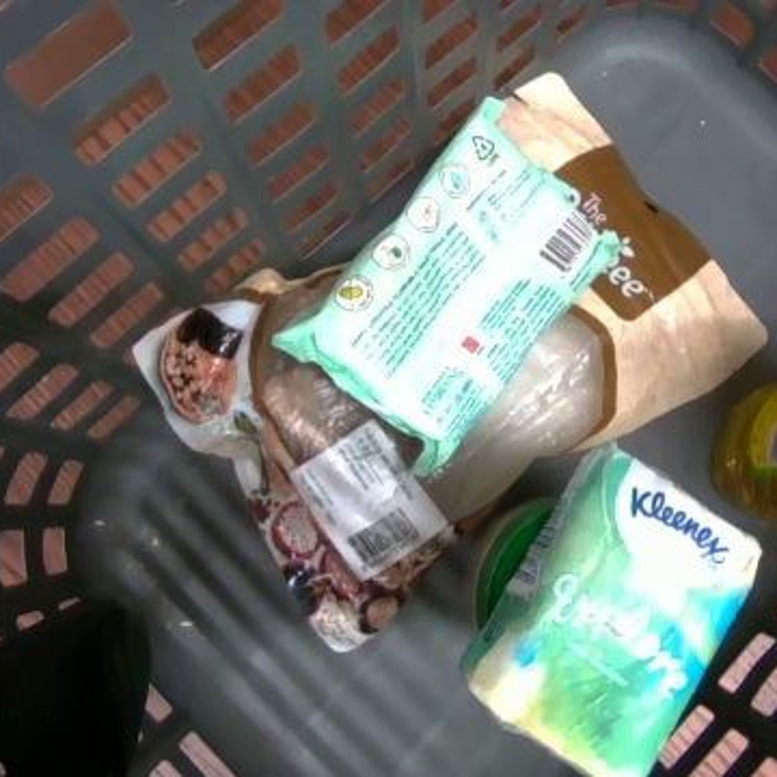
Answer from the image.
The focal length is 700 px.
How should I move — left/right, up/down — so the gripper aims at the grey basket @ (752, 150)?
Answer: 5 inches right; 1 inch up
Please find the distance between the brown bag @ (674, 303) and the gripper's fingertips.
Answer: roughly 9 inches
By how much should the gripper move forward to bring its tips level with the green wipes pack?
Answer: roughly 7 inches
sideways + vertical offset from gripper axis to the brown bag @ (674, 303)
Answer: 3 inches right, 1 inch down
